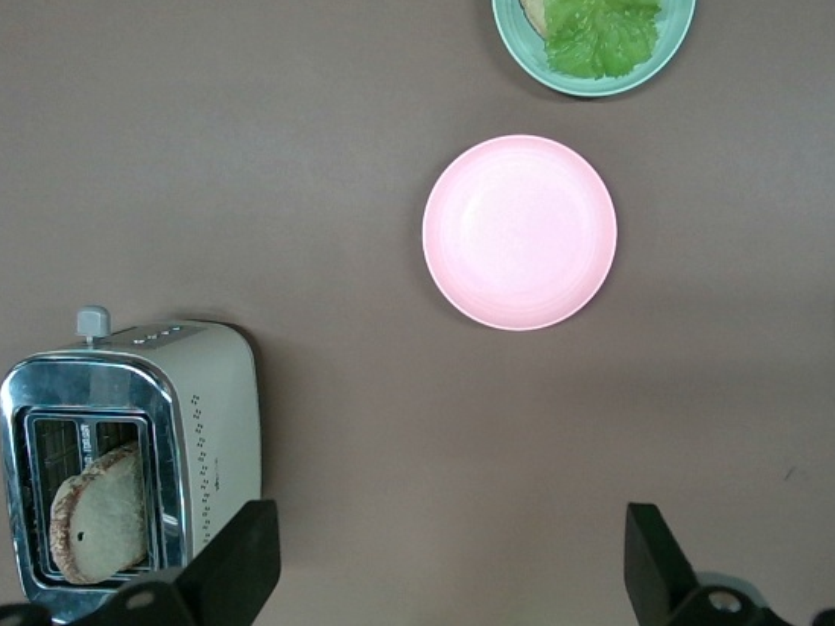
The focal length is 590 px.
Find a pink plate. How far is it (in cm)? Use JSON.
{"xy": [519, 219], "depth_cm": 61.2}
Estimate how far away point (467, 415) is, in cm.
64.9
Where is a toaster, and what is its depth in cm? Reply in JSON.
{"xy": [171, 386], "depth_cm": 48.5}
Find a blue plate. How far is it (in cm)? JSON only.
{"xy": [525, 44], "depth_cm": 57.0}
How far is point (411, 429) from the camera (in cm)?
65.2
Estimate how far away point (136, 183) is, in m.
0.611
